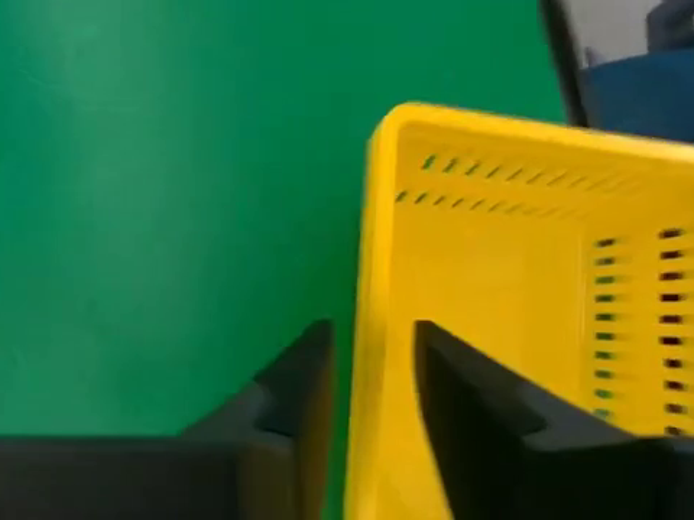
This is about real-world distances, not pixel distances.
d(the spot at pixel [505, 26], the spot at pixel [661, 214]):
11.9 cm
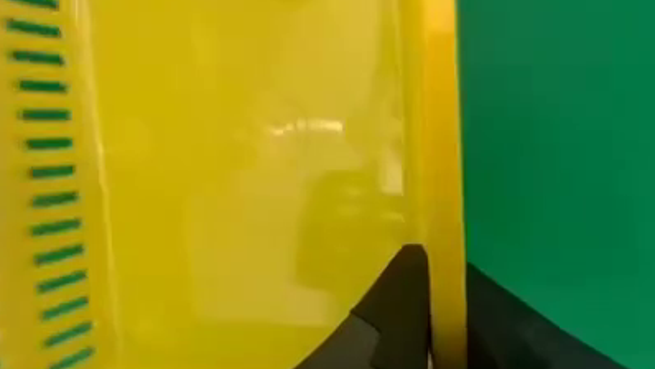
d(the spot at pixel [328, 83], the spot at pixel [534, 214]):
7.7 cm
